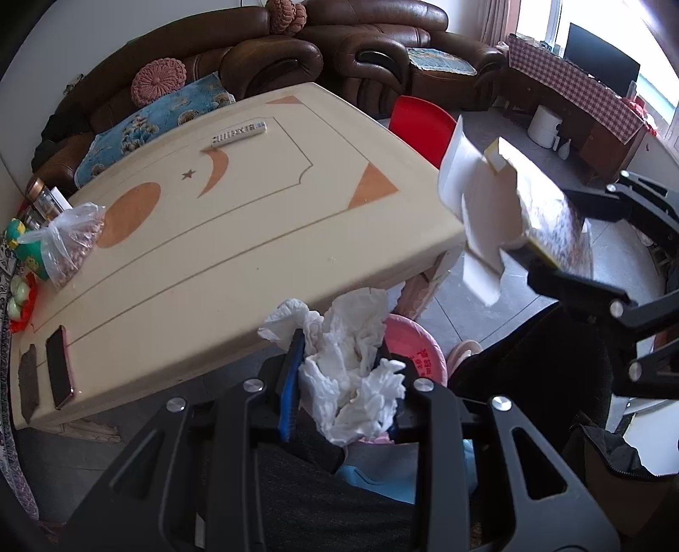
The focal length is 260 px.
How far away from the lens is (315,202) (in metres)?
0.419

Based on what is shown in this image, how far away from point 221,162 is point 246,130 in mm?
117

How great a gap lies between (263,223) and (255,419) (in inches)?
14.42

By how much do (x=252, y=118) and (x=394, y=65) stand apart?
1100mm

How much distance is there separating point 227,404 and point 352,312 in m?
0.060

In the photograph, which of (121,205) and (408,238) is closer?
(408,238)

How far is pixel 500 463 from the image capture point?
1.73 inches

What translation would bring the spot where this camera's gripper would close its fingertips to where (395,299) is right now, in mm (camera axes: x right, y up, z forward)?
(183, -51, 709)

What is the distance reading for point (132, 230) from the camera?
1.353 feet

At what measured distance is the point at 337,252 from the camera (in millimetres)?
366

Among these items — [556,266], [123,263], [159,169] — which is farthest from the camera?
[159,169]

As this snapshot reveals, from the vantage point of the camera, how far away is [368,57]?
1.057 meters

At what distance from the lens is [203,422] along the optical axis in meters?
0.063

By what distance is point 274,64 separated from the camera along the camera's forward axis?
0.920 meters

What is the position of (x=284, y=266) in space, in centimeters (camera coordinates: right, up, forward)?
(-7.5, 1.0, 35.6)

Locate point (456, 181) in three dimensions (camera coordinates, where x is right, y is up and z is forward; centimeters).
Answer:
(5.1, 4.0, 10.1)

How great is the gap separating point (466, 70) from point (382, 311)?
2.011 meters

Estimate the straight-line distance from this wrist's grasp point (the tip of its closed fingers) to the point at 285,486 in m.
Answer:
0.213

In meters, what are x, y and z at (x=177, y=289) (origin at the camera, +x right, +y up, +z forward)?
(-0.246, -0.024, 0.340)

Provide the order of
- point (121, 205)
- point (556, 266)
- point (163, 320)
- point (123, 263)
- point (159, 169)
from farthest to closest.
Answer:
point (159, 169) > point (121, 205) > point (123, 263) > point (163, 320) > point (556, 266)

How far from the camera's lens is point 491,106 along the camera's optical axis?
5.528 ft

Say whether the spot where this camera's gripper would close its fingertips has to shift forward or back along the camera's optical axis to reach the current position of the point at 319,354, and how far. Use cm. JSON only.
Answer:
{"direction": "back", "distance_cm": 3.5}

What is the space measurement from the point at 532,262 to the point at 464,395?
536mm

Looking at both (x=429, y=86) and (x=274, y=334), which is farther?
(x=429, y=86)

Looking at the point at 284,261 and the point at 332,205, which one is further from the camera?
the point at 332,205

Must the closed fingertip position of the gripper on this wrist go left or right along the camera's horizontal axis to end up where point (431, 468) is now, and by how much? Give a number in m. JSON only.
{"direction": "right", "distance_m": 0.022}

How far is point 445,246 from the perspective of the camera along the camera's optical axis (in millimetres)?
385
